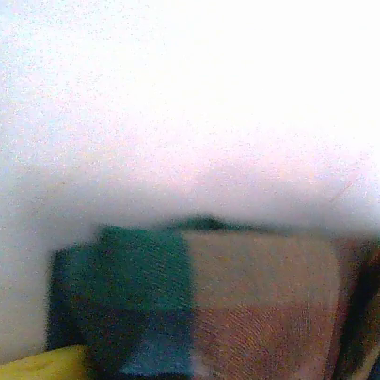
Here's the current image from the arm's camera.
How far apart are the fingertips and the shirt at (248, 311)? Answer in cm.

1.8

